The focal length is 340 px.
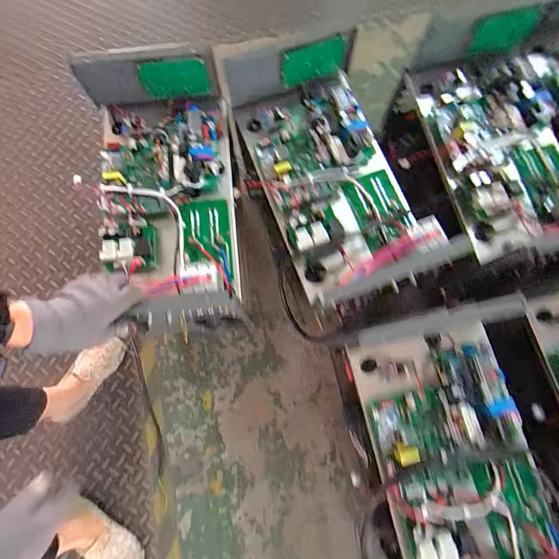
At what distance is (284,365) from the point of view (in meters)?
0.88

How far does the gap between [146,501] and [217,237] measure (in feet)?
2.24

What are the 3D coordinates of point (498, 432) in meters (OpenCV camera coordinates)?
(0.338, 0.237, 0.520)

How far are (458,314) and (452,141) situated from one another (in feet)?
1.11

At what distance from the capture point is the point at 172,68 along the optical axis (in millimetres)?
601

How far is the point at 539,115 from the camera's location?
25.70 inches

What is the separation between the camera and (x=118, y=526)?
0.79 meters

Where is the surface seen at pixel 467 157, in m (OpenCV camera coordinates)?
(0.350, -0.227, 0.627)

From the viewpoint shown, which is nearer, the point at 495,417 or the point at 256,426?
the point at 495,417

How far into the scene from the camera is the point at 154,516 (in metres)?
0.81

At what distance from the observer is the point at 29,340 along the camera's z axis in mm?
378

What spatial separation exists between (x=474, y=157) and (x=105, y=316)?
0.67 meters

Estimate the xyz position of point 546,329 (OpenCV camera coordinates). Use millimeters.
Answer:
(500, 93, 632)

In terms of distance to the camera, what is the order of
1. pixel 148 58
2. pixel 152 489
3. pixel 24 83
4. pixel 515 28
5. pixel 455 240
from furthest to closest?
pixel 24 83, pixel 152 489, pixel 515 28, pixel 148 58, pixel 455 240

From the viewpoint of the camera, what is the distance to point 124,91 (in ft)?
2.15

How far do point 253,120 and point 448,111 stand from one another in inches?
15.26

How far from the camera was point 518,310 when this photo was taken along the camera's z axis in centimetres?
47.6

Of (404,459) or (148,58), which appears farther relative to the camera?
(148,58)

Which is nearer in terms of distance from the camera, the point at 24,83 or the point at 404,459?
the point at 404,459

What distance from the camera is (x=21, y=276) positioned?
1.735 ft

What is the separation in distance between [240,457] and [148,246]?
58.2cm

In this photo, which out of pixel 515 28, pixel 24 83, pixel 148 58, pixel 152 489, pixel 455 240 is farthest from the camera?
pixel 24 83

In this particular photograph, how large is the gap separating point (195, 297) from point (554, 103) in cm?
77.0
